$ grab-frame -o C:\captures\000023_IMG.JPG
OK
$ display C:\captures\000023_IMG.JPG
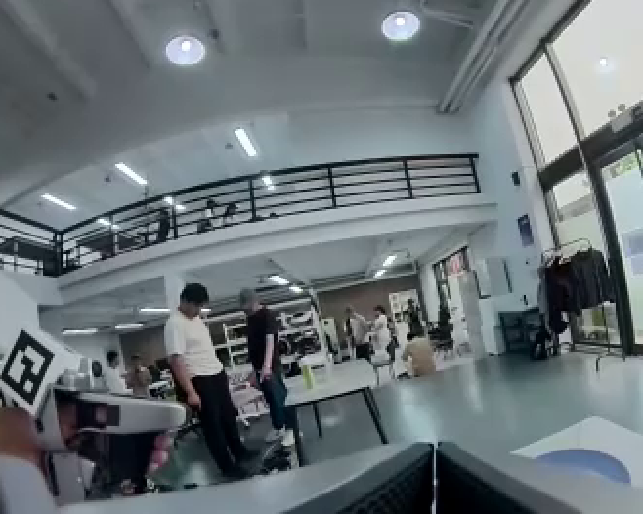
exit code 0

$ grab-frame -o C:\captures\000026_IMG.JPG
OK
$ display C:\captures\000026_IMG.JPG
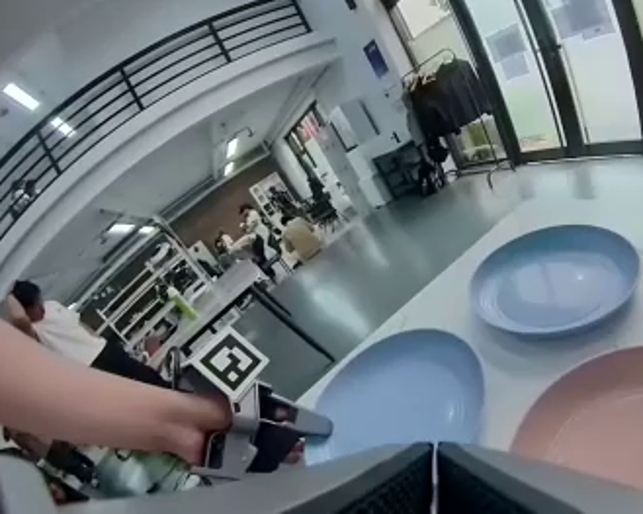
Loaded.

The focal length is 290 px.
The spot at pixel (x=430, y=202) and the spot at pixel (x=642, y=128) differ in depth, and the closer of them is the spot at pixel (x=642, y=128).
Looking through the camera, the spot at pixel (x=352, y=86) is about 4.4 m away.
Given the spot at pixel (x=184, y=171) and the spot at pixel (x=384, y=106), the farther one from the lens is the spot at pixel (x=184, y=171).
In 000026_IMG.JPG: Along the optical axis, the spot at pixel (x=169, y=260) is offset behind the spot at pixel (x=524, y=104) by 1.6 m.
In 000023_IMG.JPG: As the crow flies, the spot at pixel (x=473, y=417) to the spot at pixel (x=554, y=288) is 2.0 m.
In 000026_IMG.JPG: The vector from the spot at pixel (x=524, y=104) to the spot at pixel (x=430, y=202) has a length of 1.6 m.
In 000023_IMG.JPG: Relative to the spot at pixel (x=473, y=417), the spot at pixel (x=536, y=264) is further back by 1.2 m.
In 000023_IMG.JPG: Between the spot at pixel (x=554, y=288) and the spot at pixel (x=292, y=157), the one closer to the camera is the spot at pixel (x=554, y=288).
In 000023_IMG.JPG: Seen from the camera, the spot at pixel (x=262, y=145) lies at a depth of 5.3 m.
